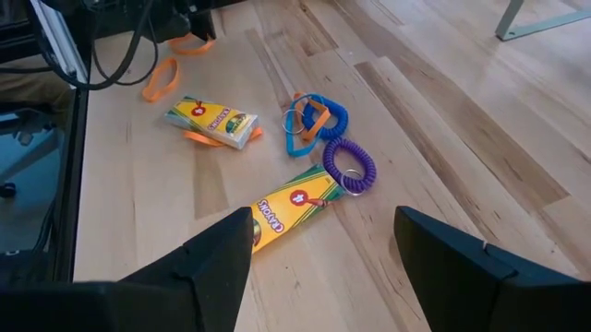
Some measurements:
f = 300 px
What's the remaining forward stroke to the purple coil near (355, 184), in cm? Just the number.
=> 14.3
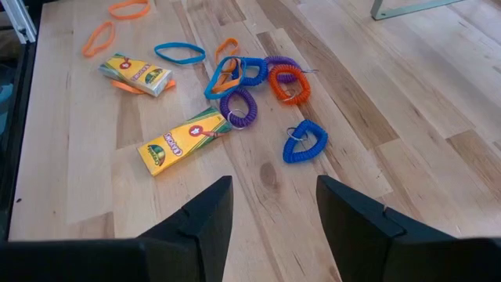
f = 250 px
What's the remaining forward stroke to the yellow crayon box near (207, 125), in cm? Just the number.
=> 17.2
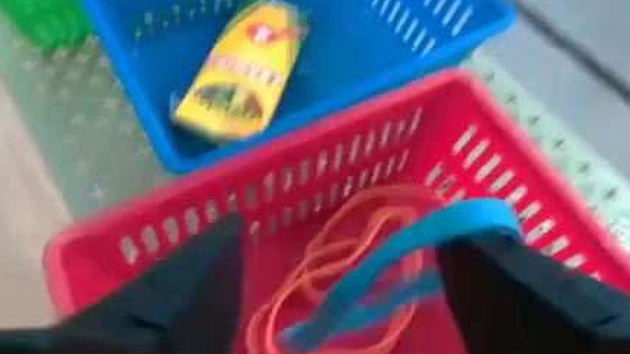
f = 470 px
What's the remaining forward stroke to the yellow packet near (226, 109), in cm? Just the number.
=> 8.2
